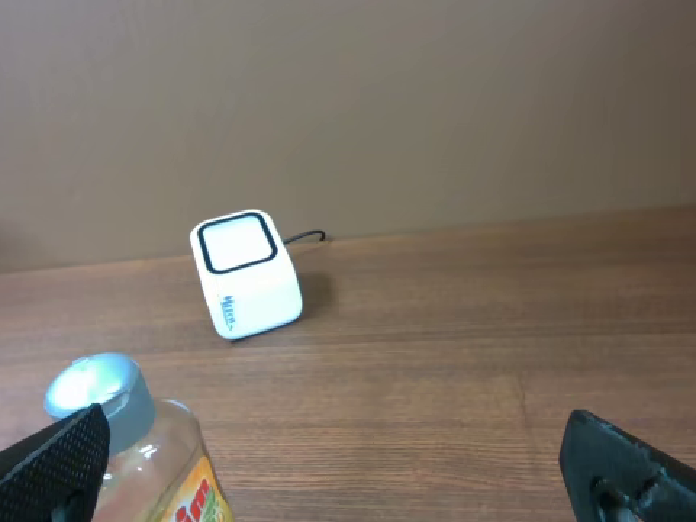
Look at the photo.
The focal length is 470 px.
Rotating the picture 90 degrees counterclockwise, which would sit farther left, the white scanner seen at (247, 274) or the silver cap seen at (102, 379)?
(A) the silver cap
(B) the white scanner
B
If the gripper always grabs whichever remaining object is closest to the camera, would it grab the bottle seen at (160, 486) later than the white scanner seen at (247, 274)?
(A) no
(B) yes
A
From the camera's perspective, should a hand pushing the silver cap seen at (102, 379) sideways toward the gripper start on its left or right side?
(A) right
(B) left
B
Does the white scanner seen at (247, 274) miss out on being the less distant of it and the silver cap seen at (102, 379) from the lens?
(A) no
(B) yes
B
